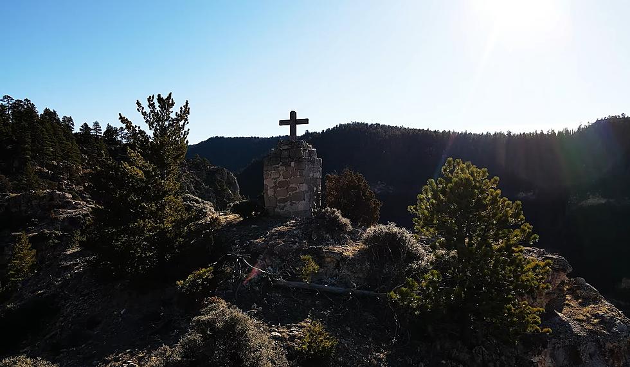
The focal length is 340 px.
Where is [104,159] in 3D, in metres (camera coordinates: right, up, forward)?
(-6.45, 0.75, 10.48)

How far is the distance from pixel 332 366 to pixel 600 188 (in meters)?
71.0

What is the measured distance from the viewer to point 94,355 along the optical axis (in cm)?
753

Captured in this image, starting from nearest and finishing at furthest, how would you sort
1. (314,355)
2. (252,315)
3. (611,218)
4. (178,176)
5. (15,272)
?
1. (314,355)
2. (252,315)
3. (178,176)
4. (15,272)
5. (611,218)

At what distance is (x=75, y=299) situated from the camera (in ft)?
33.3

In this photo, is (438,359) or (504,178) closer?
(438,359)

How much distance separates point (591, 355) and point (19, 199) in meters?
38.4

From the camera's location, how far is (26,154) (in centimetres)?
4100

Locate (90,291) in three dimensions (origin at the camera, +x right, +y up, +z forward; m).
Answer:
(-6.80, -3.27, 10.36)

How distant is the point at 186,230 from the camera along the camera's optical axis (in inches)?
438

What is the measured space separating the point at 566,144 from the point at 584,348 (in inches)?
3080

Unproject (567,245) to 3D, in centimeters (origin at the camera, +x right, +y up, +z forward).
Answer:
(3465, -854, 4691)

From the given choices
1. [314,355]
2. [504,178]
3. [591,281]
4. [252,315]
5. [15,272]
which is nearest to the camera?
[314,355]

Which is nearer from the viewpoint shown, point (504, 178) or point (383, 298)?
point (383, 298)

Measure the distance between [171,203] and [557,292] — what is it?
12.4m

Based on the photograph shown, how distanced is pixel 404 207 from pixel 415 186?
45.0 feet

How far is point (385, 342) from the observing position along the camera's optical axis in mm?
8289

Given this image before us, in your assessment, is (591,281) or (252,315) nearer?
(252,315)

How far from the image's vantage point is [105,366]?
695 cm

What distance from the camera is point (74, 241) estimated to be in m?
16.4

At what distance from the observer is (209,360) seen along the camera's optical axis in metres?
6.14

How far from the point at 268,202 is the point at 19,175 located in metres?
39.6

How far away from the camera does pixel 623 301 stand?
3328 centimetres
